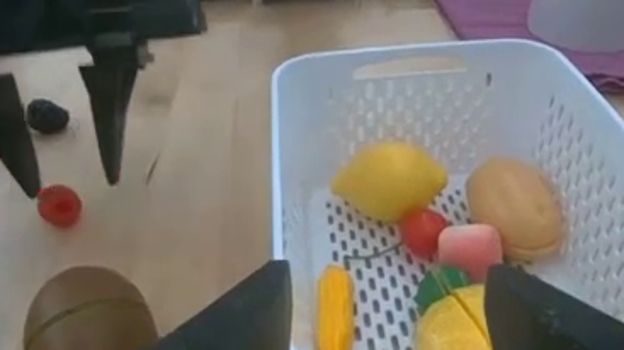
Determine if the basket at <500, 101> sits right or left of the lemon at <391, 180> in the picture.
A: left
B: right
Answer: B
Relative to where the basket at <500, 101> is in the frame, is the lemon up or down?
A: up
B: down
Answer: B
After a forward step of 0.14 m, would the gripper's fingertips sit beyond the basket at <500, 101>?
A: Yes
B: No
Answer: B
